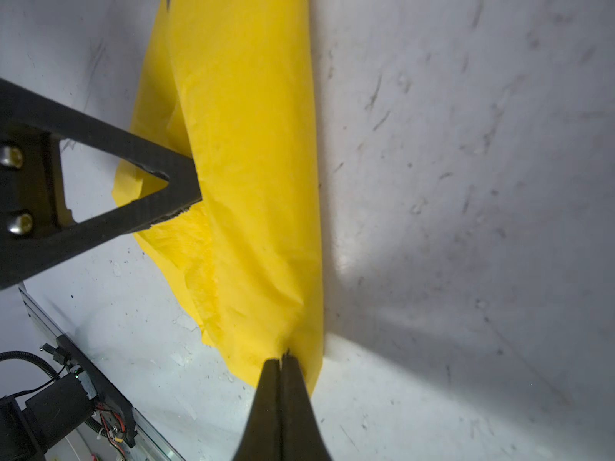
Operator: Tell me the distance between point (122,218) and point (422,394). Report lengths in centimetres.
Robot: 12.8 centimetres
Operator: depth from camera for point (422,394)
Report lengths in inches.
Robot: 3.9 inches
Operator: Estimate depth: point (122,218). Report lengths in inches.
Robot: 3.7 inches
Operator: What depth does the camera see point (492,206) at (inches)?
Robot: 2.8 inches
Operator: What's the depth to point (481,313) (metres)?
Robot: 0.082 metres
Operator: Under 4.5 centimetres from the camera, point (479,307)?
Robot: no
